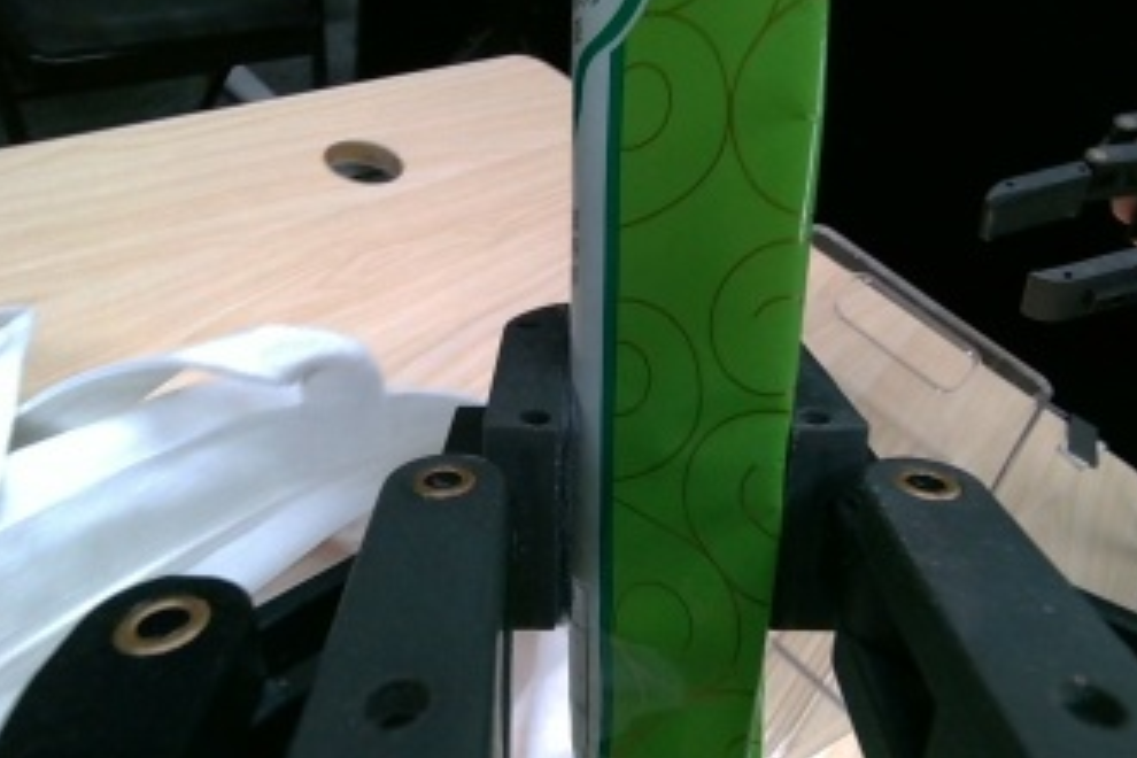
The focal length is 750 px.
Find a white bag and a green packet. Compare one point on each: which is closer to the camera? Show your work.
White bag: pixel (208, 453), depth ~ 21.4 cm
Green packet: pixel (697, 29), depth ~ 6.8 cm
Comparison: 6.8 < 21.4
Closer: green packet
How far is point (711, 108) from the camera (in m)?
0.069
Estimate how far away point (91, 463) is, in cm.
20.3
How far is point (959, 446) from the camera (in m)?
0.456
